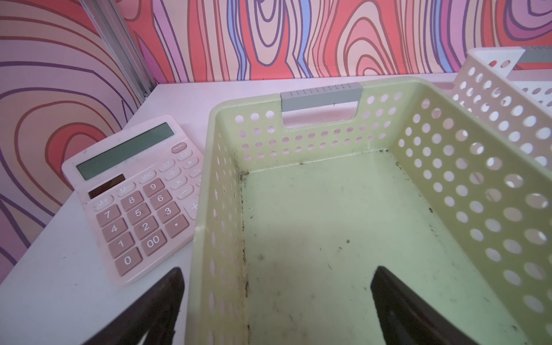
Report the 3D vector pointing from the gripper's fingertips to the pink calculator. Axes: x forward, y right, z up. Units: cm.
11.2, -15.2, 4.3

